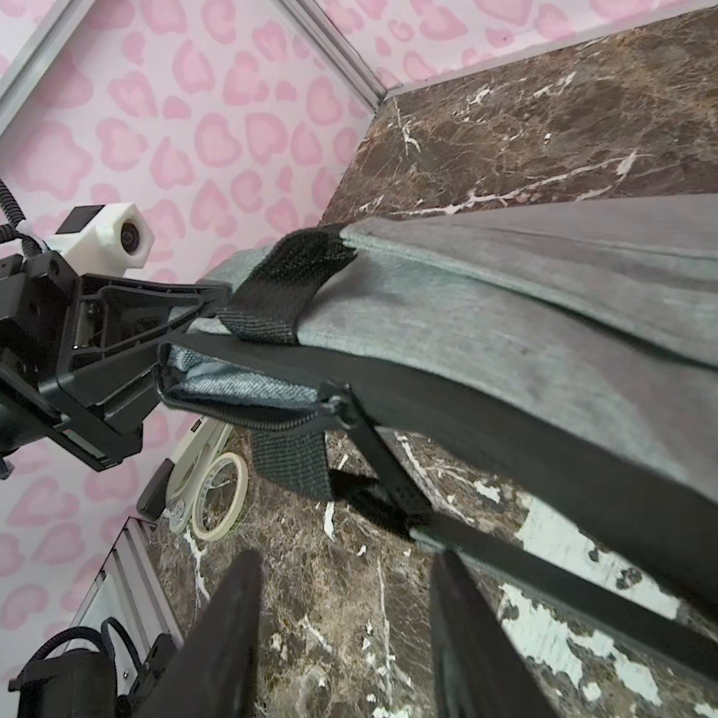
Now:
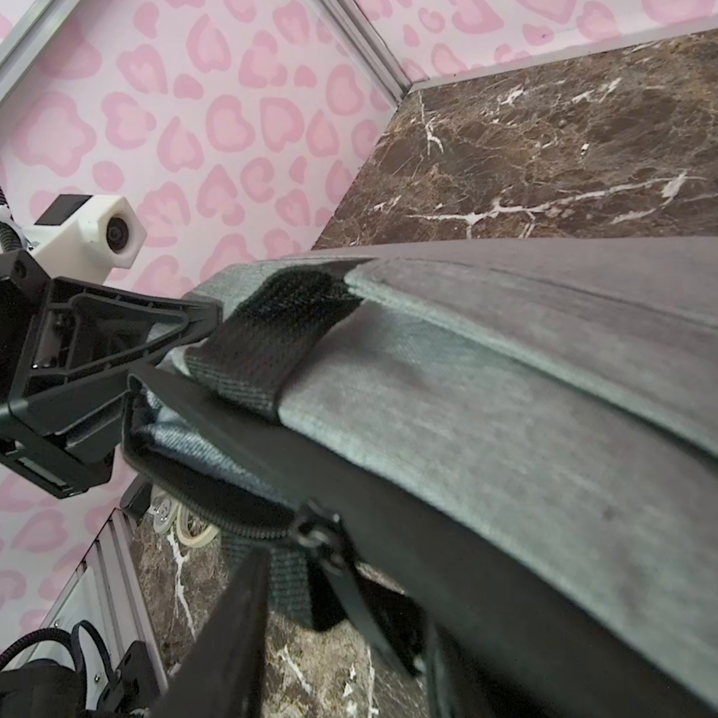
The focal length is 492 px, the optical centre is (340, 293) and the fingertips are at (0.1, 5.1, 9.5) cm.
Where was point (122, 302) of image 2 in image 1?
[144, 291]
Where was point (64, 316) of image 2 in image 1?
[95, 305]
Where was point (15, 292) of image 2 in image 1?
[52, 287]
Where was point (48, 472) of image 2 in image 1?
[89, 443]
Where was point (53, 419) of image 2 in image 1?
[95, 390]
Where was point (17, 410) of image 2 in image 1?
[65, 384]
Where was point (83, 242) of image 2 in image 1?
[101, 246]
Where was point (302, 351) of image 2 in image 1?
[310, 293]
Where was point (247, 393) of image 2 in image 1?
[271, 326]
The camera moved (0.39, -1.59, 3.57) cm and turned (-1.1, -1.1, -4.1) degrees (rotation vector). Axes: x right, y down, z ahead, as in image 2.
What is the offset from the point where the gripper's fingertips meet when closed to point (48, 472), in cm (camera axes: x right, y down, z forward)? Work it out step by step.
In image 1: (89, 443)
Lens distortion: small
Without the rotation = (89, 443) rotated by (1.1, 1.1, 4.1) degrees = (93, 414)
Parallax in y = 414 - 472 = -58 px
Pixels from centre = 414 - 293 = 121 px
Depth = (focal length * move down - pixels from centre * move ahead) / parallax = (492 * (-1.59) - 121 * 3.57) / (-58) = (-782.28 - 431.97) / (-58) = -1214.25 / (-58) = 20.9 cm
Right of the camera ~ -12.4 cm
Down from the camera ~ 7.1 cm
Offset = (right, down, depth) - fingertips = (-12.4, 7.1, 20.9) - (0.1, 5.1, 9.5) = (-12.5, 2.0, 11.4) cm
If I closed now, would that point be between the fingertips? no
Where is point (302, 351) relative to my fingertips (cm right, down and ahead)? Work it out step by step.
In image 1: (310, 293)
Lens distortion: small
Without the rotation = (310, 293) rotated by (1.1, 1.1, 4.1) degrees = (320, 282)
Parallax in y = 282 - 351 = -69 px
Pixels from centre = 282 - 293 = -11 px
Depth = (focal length * move down - pixels from centre * move ahead) / parallax = (492 * (-1.59) - (-11) * 3.57) / (-69) = (-782.28 - (-39.27)) / (-69) = -743.01 / (-69) = 10.8 cm
Right of the camera = (x - centre x) * depth / focal length = (302 - 340) * 10.8 / 492 = -0.8 cm
Down from the camera = (y - centre y) * depth / focal length = (351 - 293) * 10.8 / 492 = 1.3 cm
Offset = (right, down, depth) - fingertips = (-0.8, 1.3, 10.8) - (0.1, 5.1, 9.5) = (-0.9, -3.8, 1.3) cm
If I closed now, would that point be between the fingertips? no
